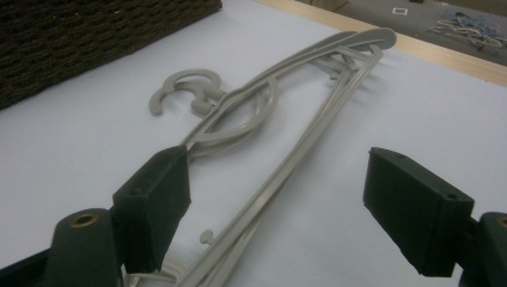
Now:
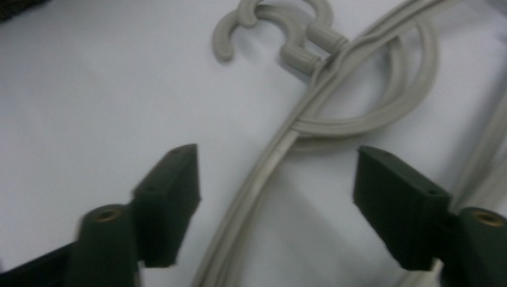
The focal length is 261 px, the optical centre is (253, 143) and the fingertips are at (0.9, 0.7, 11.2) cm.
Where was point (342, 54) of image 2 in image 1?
[222, 98]
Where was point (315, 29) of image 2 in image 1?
[208, 89]
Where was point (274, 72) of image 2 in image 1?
[188, 118]
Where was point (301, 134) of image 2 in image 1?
[199, 144]
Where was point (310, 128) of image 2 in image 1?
[202, 139]
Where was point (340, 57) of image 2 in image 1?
[220, 100]
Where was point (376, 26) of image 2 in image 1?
[245, 85]
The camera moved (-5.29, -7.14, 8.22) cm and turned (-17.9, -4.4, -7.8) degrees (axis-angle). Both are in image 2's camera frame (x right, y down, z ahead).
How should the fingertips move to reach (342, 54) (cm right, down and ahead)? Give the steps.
Match in image 1: (222, 98)
Lens distortion: small
Without the rotation = (222, 98) rotated by (17.9, 4.4, 7.8) degrees = (253, 4)
Parallax in x = 253 − 342 = -89 px
Pixels from centre = 253 − 253 = 0 px
Depth = (focal length × move right − pixels from centre × move ahead) / parallax = (261 × (-5.29) − 0 × 8.22) / (-89) = (-1380.69 − 0) / (-89) = -1380.69 / (-89) = 15.5 cm
Right of the camera = (x − centre x) × depth / focal length = (342 − 253) × 15.5 / 261 = 5.3 cm
Down from the camera = (y − centre y) × depth / focal length = (54 − 143) × 15.5 / 261 = -5.3 cm
Offset = (right, down, depth) − fingertips = (5.3, -5.3, 15.5) − (0.9, 0.7, 11.2) = (4.4, -6.0, 4.3) cm
Between the fingers? no
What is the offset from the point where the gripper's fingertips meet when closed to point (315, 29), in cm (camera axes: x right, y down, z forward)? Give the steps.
Match in image 1: (208, 89)
Lens distortion: small
Without the rotation = (208, 89) rotated by (17.9, 4.4, 7.8) degrees = (239, -9)
Parallax in x = 239 − 315 = -76 px
Pixels from centre = 239 − 253 = -14 px
Depth = (focal length × move right − pixels from centre × move ahead) / parallax = (261 × (-5.29) − (-14) × 8.22) / (-76) = (-1380.69 − (-115.08)) / (-76) = -1265.61 / (-76) = 16.7 cm
Right of the camera = (x − centre x) × depth / focal length = (315 − 253) × 16.7 / 261 = 4.0 cm
Down from the camera = (y − centre y) × depth / focal length = (29 − 143) × 16.7 / 261 = -7.3 cm
Offset = (right, down, depth) − fingertips = (4.0, -7.3, 16.7) − (0.9, 0.7, 11.2) = (3.1, -8.0, 5.5) cm
Between the fingers? no
